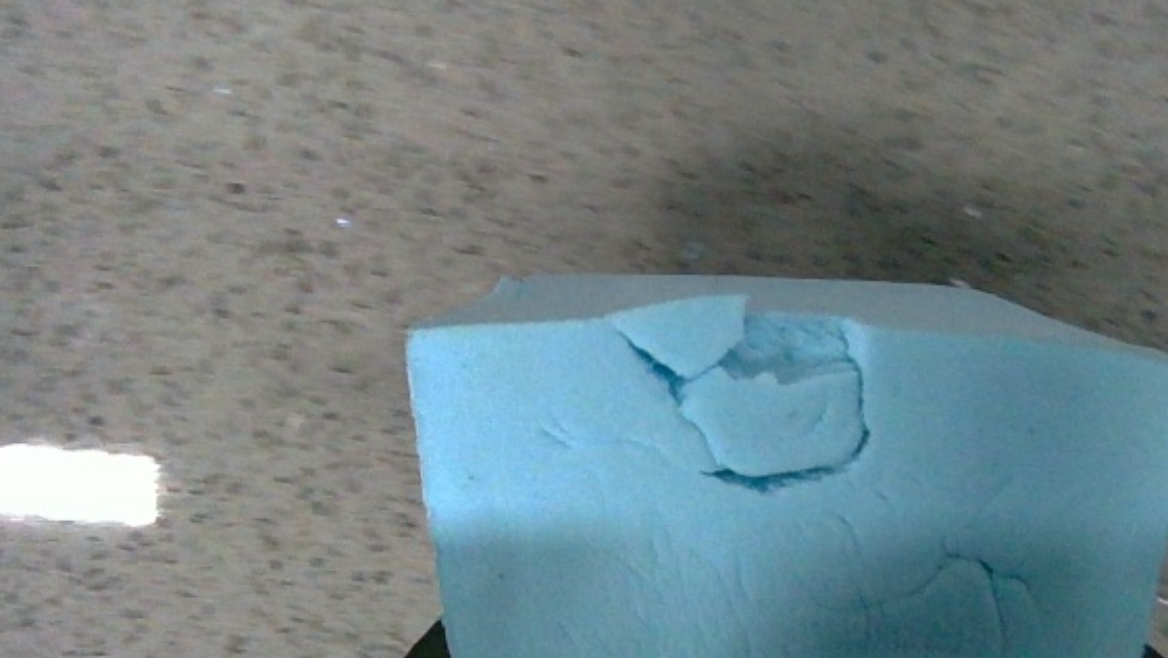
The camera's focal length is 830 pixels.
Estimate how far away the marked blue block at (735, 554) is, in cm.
6.7
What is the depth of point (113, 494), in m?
0.18
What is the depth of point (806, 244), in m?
0.16
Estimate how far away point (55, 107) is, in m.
0.17
